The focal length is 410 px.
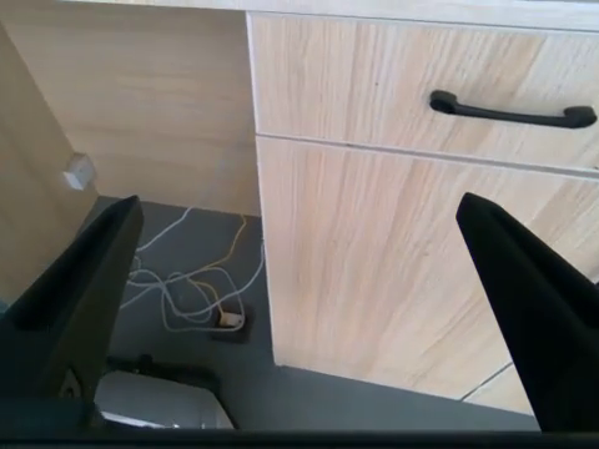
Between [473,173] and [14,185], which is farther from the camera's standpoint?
[14,185]

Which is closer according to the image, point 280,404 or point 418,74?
point 418,74

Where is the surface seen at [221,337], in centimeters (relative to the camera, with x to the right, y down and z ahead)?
(-22.5, 32.7, 116.8)

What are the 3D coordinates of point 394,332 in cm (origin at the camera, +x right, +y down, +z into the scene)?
(18.4, 21.0, 80.5)

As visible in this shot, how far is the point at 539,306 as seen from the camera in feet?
0.295

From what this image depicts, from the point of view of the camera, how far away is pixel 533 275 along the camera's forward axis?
0.307 feet

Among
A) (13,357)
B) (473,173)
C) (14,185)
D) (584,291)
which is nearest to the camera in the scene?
(13,357)

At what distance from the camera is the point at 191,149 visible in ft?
3.895

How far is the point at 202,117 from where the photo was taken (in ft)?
3.544

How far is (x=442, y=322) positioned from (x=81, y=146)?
1143 millimetres

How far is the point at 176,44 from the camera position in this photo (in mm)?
909

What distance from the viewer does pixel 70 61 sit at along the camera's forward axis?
0.985 metres

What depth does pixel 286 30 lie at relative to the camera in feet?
1.055

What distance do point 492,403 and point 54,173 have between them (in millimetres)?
1380

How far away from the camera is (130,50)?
941 millimetres

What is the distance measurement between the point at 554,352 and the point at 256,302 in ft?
3.843

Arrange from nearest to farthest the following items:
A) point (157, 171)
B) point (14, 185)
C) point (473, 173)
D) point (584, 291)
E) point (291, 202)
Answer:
point (584, 291), point (473, 173), point (291, 202), point (14, 185), point (157, 171)

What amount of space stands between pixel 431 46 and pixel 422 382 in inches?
36.32

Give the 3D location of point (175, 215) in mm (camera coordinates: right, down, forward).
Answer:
(-427, -31, 1385)

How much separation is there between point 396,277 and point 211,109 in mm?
681

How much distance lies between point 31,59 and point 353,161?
988mm

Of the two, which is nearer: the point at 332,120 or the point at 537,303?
the point at 537,303

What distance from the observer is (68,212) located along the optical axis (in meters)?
1.281
